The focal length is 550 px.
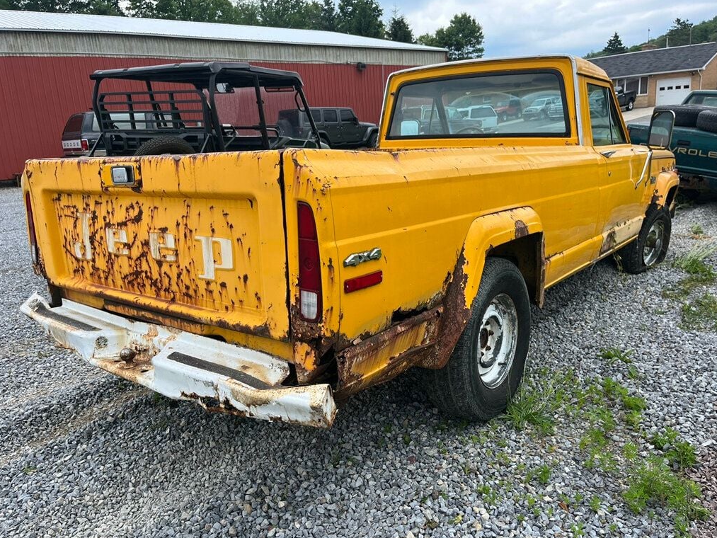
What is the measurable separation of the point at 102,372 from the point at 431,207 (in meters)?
2.69

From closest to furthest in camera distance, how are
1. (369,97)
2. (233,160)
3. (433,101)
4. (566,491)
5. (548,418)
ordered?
(233,160), (566,491), (548,418), (433,101), (369,97)

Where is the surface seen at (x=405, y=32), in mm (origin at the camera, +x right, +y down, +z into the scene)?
(4291, -21410, 49316)

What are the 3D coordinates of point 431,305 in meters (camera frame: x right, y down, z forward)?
(0.34, 0.17, 2.52)

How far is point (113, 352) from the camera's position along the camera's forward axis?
2.71 meters

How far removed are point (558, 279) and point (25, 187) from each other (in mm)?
3400

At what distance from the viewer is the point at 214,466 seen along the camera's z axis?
2.76 metres

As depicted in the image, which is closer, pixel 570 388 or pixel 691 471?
pixel 691 471

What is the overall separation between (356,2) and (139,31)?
4229cm

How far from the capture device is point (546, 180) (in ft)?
10.8

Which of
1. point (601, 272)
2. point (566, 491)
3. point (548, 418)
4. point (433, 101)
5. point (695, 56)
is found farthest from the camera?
point (695, 56)

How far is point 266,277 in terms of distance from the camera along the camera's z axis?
7.02 feet

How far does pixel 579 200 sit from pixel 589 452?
176 cm

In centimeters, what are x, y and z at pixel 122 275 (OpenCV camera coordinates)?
(-118, 3, 273)

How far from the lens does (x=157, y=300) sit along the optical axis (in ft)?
8.57

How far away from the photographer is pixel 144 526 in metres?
2.38

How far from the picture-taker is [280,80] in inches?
267

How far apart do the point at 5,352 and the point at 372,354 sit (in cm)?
342

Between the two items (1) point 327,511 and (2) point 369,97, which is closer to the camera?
(1) point 327,511

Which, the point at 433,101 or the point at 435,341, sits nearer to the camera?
the point at 435,341

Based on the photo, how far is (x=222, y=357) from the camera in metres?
2.33

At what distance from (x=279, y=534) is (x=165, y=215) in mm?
1464

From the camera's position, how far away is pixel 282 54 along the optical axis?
66.2 ft
